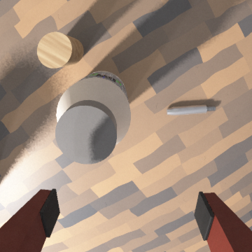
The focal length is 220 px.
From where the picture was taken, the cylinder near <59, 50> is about 6 inches away.
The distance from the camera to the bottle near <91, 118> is 4 inches.
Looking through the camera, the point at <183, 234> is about 11 inches away.
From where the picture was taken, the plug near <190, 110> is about 8 inches away.
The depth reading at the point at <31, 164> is 9 inches.
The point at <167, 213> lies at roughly 10 inches from the camera.
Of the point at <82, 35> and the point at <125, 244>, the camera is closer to the point at <82, 35>.
